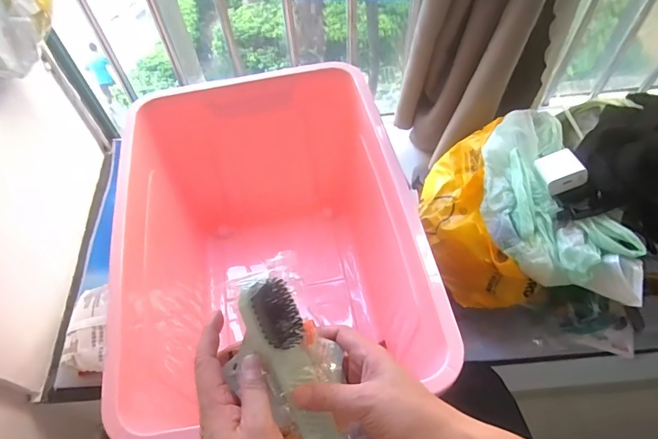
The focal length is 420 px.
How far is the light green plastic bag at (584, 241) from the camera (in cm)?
59.6
